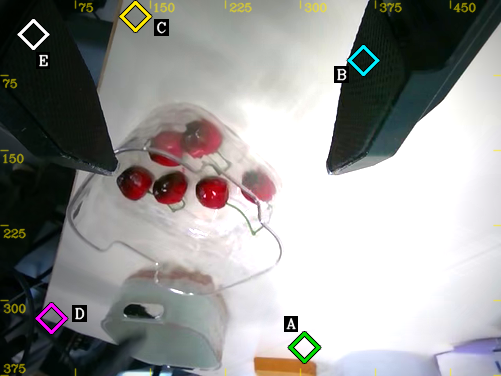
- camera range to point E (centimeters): 6.4
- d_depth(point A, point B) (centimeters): 45.8
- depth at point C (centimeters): 20.9
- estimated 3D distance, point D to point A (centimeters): 53.5
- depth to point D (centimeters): 65.9
